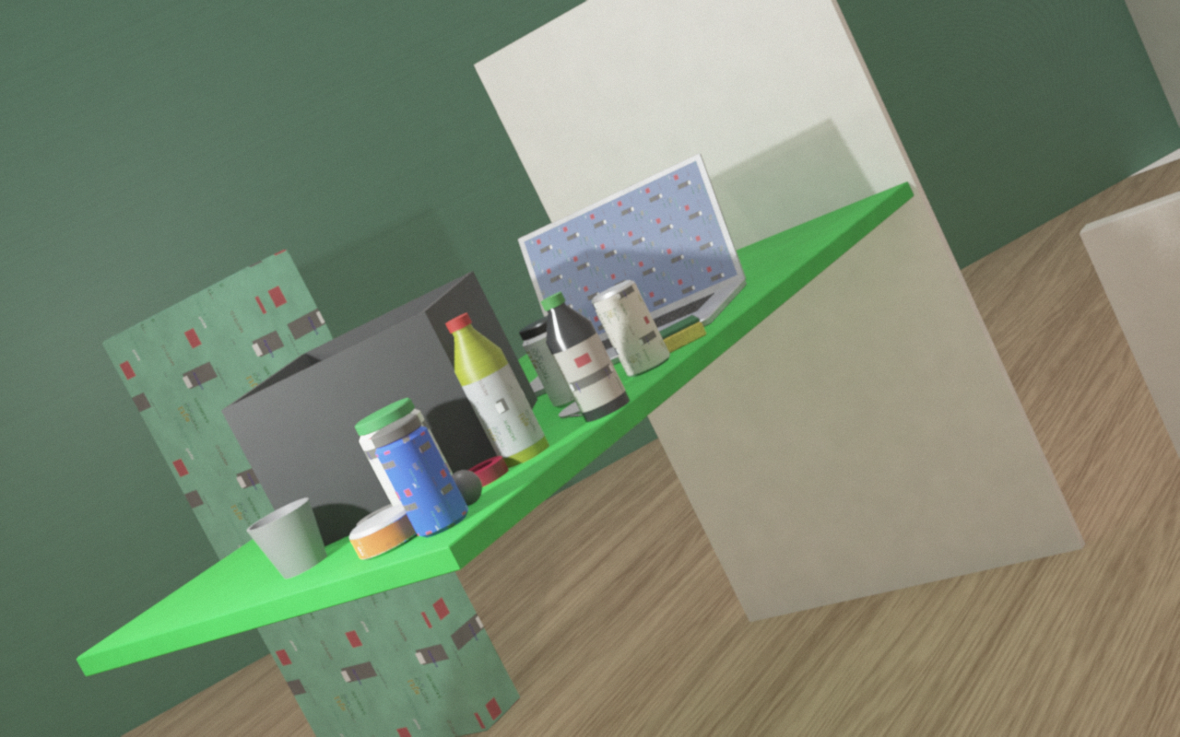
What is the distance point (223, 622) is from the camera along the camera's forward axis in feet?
6.438

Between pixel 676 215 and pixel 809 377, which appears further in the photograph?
pixel 809 377

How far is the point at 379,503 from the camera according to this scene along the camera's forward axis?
6.726 feet

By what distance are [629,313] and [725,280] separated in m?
0.419

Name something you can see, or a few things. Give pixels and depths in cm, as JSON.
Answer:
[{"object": "cup", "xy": [290, 538], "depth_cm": 195.3}, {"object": "laptop", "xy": [643, 247], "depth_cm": 260.0}]

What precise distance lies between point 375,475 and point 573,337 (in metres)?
0.317

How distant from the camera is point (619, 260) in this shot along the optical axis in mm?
2619

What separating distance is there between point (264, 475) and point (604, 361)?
0.469 metres

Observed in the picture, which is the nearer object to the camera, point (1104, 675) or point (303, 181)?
point (1104, 675)

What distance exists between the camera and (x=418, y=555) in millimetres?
1738

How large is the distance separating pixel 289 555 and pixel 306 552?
0.021 meters

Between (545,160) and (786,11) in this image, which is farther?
(545,160)

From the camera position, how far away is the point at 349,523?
81.05 inches

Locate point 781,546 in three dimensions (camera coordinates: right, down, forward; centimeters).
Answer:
(39.5, 36.8, 325.9)

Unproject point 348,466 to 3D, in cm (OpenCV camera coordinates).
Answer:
(-31.2, 12.7, 204.4)

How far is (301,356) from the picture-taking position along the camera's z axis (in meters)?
2.401

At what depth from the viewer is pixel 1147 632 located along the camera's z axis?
8.128 feet

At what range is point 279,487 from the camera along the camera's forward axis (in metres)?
2.057
